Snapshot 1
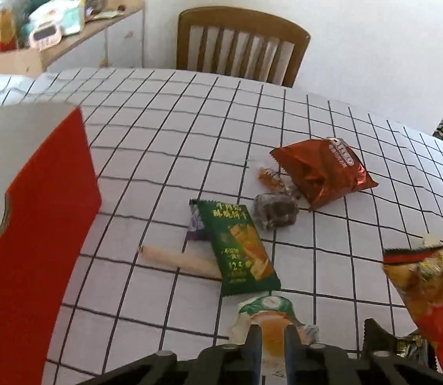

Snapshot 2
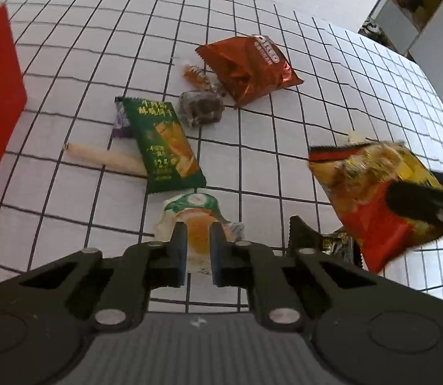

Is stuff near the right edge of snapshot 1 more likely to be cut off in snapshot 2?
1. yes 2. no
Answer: 2.
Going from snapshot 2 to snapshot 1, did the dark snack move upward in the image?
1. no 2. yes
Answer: 1.
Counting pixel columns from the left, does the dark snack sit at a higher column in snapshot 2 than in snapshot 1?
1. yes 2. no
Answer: 2.
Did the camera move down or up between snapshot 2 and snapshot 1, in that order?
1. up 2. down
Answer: 1.
